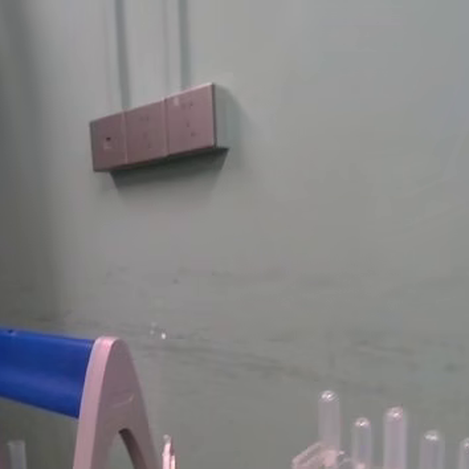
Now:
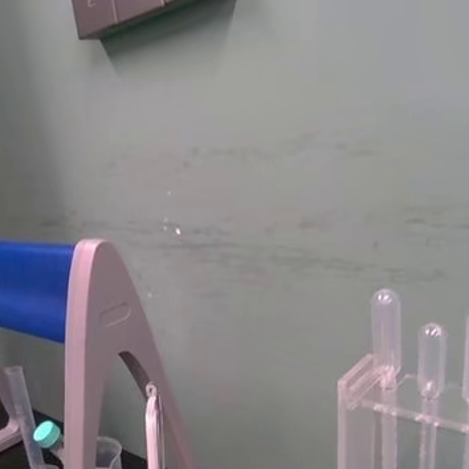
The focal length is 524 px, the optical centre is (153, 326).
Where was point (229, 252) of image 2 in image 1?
[208, 357]
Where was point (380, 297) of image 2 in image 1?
[325, 396]
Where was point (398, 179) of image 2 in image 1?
[348, 308]
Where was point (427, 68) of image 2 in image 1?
[369, 226]
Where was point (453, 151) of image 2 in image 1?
[390, 290]
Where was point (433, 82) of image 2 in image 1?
[374, 237]
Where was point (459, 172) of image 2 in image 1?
[395, 307]
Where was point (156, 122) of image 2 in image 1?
[152, 243]
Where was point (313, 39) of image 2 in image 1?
[283, 195]
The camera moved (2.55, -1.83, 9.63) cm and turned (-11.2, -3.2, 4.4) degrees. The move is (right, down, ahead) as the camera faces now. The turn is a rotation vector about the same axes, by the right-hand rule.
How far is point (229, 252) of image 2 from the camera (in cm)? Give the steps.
In image 1: (208, 357)
Lens distortion: small
Corrected for the turn = (208, 357) rotated by (11.2, 3.2, -4.4) degrees = (237, 248)
Shift in x = 237 - 229 = 8 px, too small to triangulate
Depth ≈ 74.5 cm
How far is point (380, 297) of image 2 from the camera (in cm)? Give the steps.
In image 1: (325, 396)
Lens distortion: small
Corrected for the turn = (325, 396) rotated by (11.2, 3.2, -4.4) degrees = (358, 279)
Shift in x = 358 - 380 = -22 px
Pixels from centre = 358 - 153 = 205 px
Depth = (focal length * move right - pixels from centre * move ahead) / shift = (524 * 2.55 - 205 * 9.63) / (-22) = (1336.2 - 1974.15) / (-22) = -637.95 / (-22) = 29.0 cm
